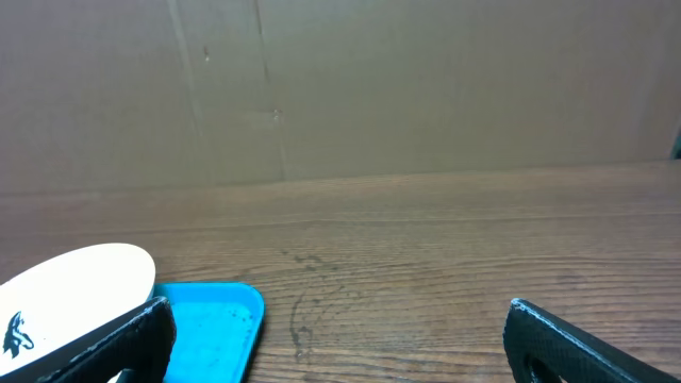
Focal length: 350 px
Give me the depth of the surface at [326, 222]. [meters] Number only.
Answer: 0.494
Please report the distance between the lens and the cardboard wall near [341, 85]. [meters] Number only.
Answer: 0.563
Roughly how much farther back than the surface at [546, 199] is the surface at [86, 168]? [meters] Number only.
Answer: 0.189
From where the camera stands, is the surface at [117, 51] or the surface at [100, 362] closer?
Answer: surface at [100, 362]
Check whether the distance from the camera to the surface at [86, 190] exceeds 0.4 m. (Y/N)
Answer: Y
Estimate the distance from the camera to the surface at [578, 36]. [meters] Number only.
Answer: 0.498
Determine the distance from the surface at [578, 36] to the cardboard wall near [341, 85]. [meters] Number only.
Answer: 0.355
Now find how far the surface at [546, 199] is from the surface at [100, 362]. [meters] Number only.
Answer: 0.545
